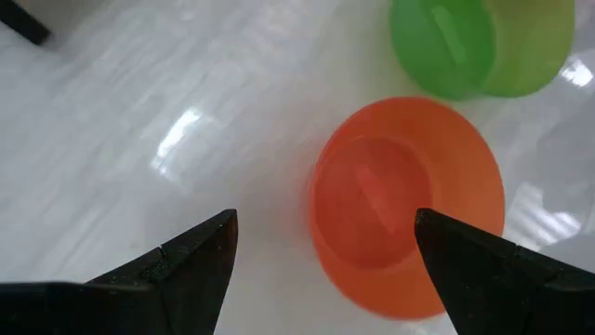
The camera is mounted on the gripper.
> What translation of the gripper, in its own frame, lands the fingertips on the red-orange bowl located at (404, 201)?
right: 61 millimetres / down: 35 millimetres / forward: 89 millimetres
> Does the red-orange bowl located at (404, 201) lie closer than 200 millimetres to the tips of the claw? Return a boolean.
true
